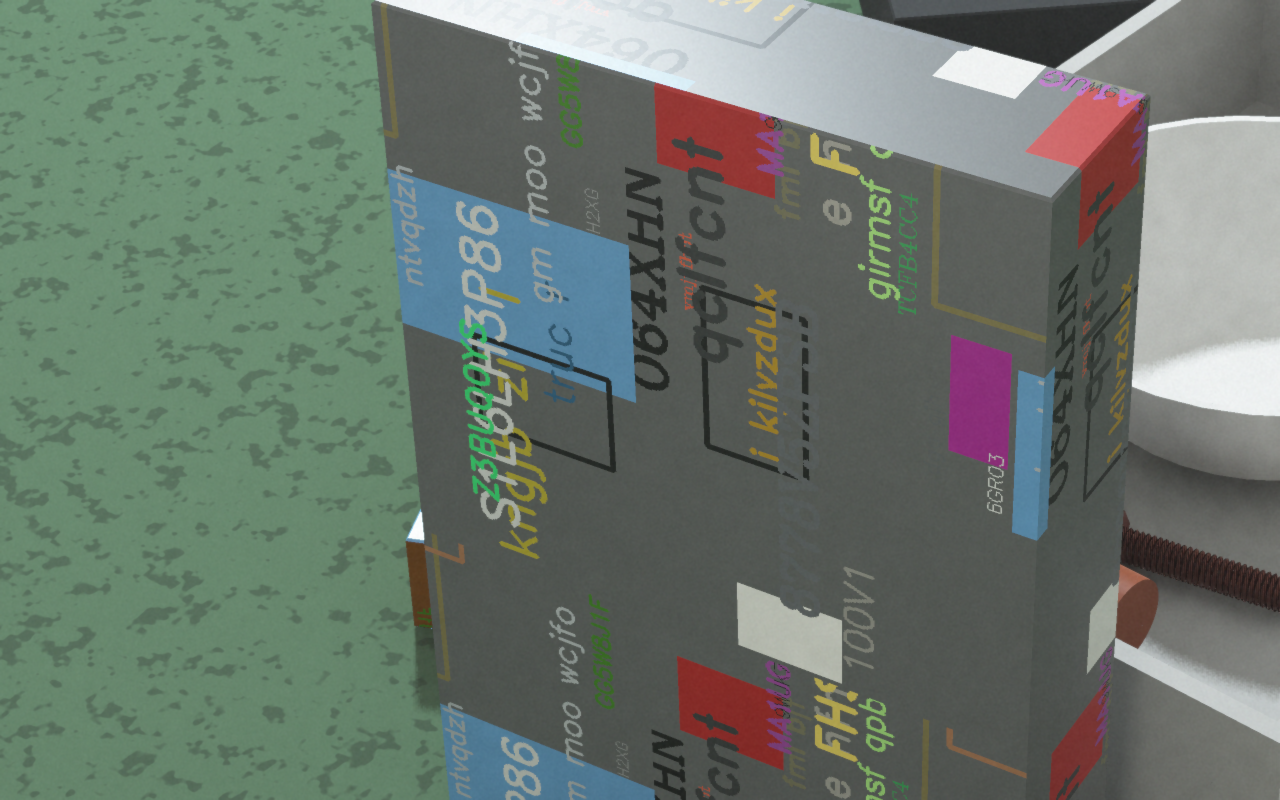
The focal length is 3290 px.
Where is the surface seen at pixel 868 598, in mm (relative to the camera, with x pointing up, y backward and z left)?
(-50, -837, -58)

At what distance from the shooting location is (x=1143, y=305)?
1167 millimetres

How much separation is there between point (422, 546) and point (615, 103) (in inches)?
11.20

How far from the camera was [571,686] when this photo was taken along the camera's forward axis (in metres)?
0.921

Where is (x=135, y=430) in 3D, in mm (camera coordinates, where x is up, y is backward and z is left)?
(-11, -1155, 177)

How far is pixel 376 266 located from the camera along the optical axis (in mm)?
1231

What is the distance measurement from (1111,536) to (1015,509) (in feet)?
0.195

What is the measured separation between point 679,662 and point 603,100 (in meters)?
0.174

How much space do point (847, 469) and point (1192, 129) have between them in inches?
15.72

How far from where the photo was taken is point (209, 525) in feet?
3.645

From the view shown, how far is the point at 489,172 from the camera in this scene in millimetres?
828

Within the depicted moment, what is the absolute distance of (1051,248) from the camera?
0.744 meters

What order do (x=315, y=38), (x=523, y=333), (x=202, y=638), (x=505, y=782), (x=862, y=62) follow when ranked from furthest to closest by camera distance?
(x=315, y=38) → (x=202, y=638) → (x=505, y=782) → (x=523, y=333) → (x=862, y=62)

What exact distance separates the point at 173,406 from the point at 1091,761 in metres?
0.412

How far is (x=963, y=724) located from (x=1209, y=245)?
15.03 inches

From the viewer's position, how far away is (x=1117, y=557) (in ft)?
2.795

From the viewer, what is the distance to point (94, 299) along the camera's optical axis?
1.221m

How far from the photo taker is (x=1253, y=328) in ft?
3.827

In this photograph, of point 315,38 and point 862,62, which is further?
point 315,38

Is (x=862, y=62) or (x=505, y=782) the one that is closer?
(x=862, y=62)

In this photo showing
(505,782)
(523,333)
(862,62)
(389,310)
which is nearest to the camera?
(862,62)

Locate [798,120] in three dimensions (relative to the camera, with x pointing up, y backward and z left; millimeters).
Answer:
(65, -766, -37)
